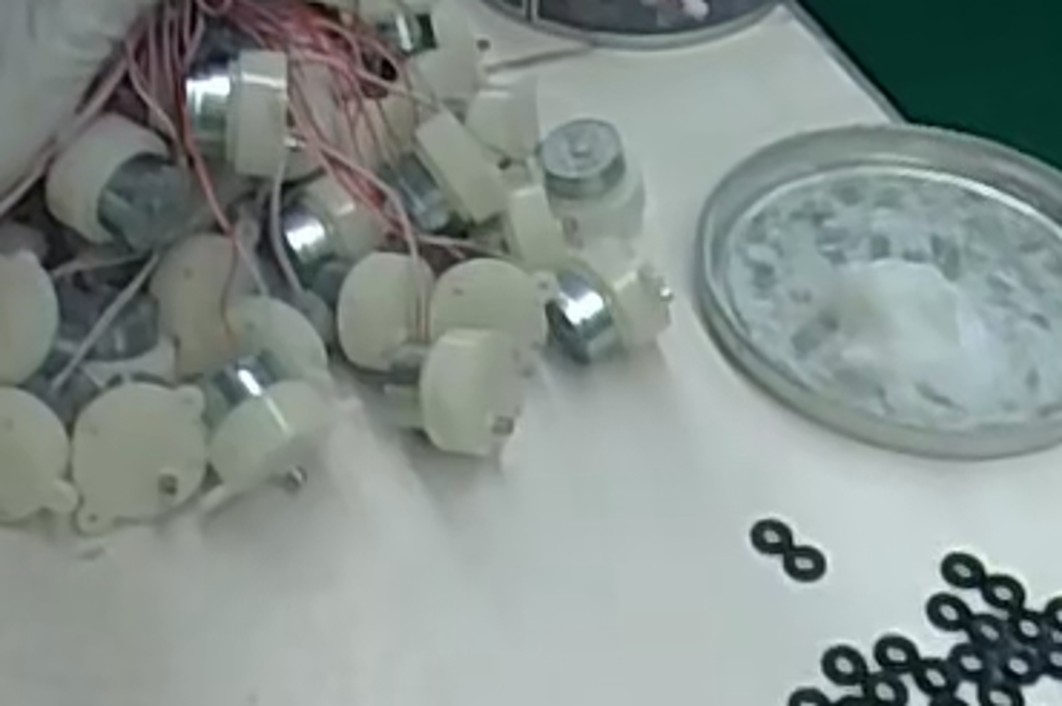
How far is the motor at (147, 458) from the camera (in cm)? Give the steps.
Edge pixels: (137, 381), (137, 523)
Physical size: about 3.6 cm
Size in pixels = 523 - 381 = 142 px
Focal length: about 1630 px
Depth = focal length * physical size / size in pixels = 1630 * 3.6 / 142 = 41.3 cm
